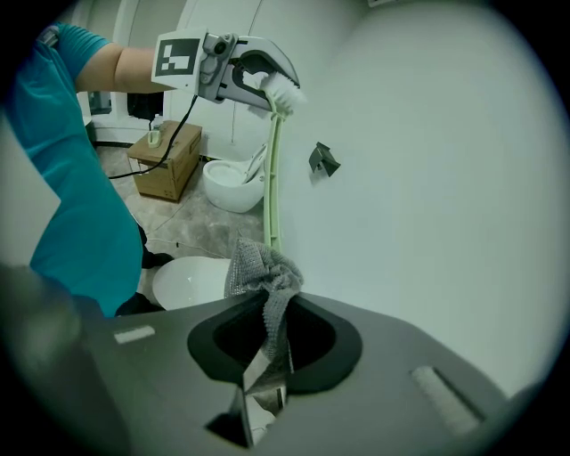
How far into the scene is the grey cloth at (260, 268), counting from the camera? Answer: 10.5 cm, roughly.
Depth estimate for point (339, 186), please. Answer: Estimated at 65.5 cm.
closer to camera: point (235, 209) or point (362, 281)? Answer: I'd say point (362, 281).
in the picture how much farther away point (161, 198) is than point (317, 274) Answer: By about 38.4 cm.
Is the gap between the camera and point (214, 114) smaller than 80 cm? Answer: no
